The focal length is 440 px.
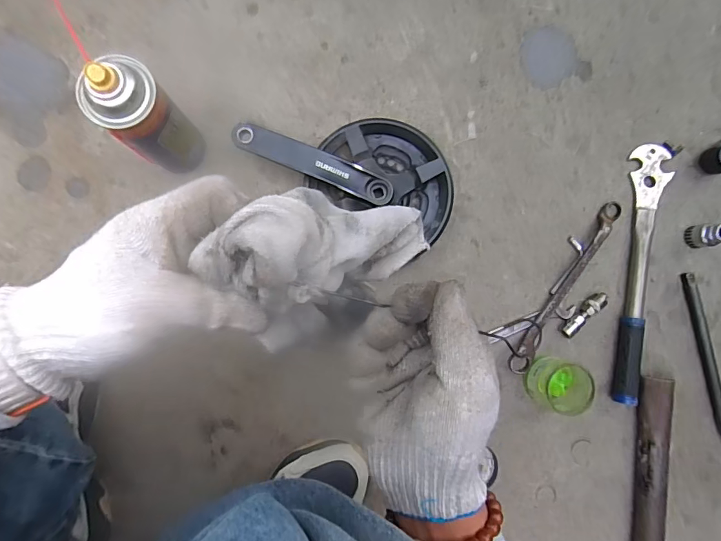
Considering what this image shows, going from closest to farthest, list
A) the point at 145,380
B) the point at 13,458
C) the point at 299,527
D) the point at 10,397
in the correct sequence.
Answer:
the point at 299,527
the point at 10,397
the point at 13,458
the point at 145,380

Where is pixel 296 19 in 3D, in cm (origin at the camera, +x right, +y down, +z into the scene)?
(-8.2, -33.0, 57.6)

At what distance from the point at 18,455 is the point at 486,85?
658 mm

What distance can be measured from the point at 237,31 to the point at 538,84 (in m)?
0.404

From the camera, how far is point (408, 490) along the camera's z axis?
0.857 feet

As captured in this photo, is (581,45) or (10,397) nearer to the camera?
(10,397)

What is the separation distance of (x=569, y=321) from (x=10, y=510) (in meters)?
0.625

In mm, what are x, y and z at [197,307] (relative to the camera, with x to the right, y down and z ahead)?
(-87, 20, 240)

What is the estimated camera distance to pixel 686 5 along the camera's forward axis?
60.0 centimetres

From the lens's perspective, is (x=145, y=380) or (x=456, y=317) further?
(x=145, y=380)

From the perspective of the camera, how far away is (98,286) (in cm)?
22.8

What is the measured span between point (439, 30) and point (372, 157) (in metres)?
0.199

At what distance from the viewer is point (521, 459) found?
55.9 centimetres

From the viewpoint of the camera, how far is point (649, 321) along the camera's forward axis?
57.1 centimetres

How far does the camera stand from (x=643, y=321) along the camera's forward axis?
21.83 inches

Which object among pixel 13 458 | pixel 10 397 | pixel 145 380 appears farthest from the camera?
pixel 145 380

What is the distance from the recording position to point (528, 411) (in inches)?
22.16

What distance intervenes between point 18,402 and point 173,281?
9.9cm

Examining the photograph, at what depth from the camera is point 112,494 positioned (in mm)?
532

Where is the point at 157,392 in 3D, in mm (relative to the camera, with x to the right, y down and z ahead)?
(-247, 150, 548)

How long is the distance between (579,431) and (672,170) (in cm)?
37.5

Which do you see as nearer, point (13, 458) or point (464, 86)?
point (13, 458)

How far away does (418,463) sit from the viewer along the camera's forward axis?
0.823ft
